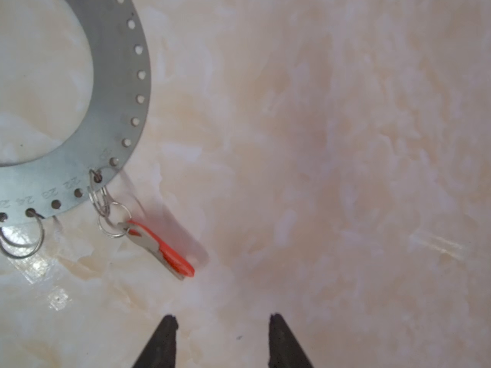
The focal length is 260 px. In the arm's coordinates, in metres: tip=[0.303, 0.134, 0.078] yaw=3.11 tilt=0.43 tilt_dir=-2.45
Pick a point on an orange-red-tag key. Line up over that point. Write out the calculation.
Orange-red-tag key: at (163, 248)
Where the gripper would land: (182, 248)
Offset right in the picture ≈ -0.012 m
Offset up in the picture ≈ 0.004 m
Picture right, in the arm's axes = (cos(yaw), sin(yaw)) = (cos(3.11), sin(3.11)) = (-1.000, 0.032)
Picture up, in the arm's axes = (-sin(yaw), cos(yaw)) = (-0.032, -1.000)
Move = offset right · picture right + offset up · picture up = -0.012 · (-1.000, 0.032) + 0.004 · (-0.032, -1.000) = (0.012, -0.004) m
Target = tip + move = (0.303, 0.134) + (0.012, -0.004) = (0.315, 0.130) m
Length of the move = √(0.012² + (-0.004)²) = 0.013 m
Lined up before moving (within 0.02 m)? 0.013 < 0.02, so yes
